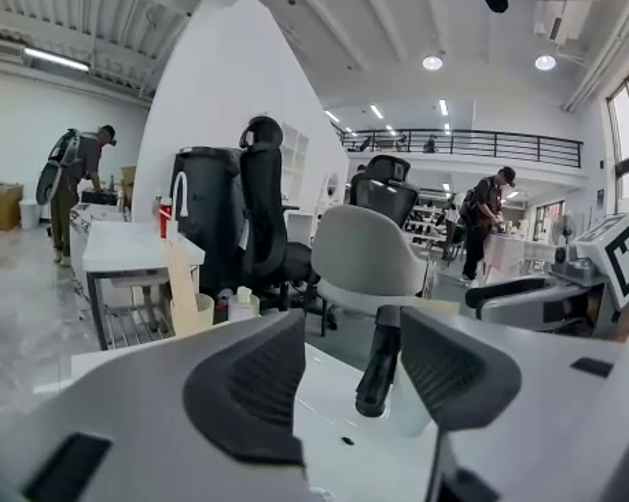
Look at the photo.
Let me know the depth of the spot at (311, 28). I need it in feet.
Answer: 13 ft
How far back from the lens is the spot at (217, 56)? I need it in feet.
Answer: 6 ft
Camera distance of the spot at (455, 287)? I need it in feet.
Answer: 8 ft
How far would I have to move to get from the spot at (530, 203) to the spot at (311, 28) in a straight line? I need it in feet.
Answer: 33 ft
If you stretched a string from the spot at (455, 287) straight to the spot at (217, 56), how long would it be? I need it in feet.
Answer: 14 ft
distance the spot at (350, 316) and the spot at (308, 159)
I need it in feet.
Answer: 9 ft
Give the depth of the spot at (530, 203) relative to the camera. I need it in feet.
Answer: 17 ft
